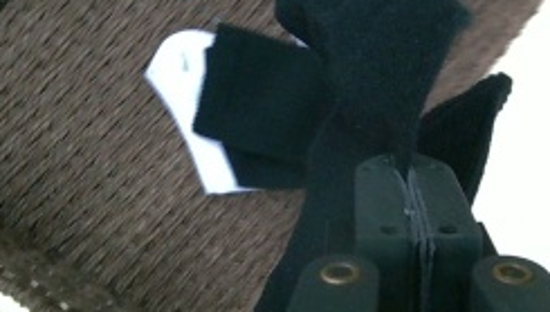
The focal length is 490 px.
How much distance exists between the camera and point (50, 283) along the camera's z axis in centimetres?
30.1

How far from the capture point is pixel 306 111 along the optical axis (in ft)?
0.981

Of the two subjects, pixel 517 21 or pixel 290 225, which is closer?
pixel 517 21

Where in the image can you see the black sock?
(371,52)

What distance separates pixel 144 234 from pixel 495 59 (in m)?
0.245

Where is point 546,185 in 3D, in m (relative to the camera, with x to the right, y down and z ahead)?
(0.203, 0.022, 0.337)

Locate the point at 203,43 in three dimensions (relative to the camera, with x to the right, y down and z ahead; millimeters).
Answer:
(-45, -73, 327)

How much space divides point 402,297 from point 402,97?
63mm

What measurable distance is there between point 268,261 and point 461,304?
26.9cm

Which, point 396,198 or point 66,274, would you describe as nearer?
point 396,198

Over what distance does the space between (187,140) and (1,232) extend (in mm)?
125

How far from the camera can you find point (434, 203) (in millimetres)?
88

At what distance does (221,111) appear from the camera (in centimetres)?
30.7

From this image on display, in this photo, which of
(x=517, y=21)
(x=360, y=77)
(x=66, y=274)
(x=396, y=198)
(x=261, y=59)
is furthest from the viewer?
(x=66, y=274)

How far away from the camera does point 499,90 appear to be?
0.497ft

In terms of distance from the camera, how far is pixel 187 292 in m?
0.342

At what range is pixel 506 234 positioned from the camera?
13.34 inches

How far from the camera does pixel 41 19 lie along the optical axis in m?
0.334
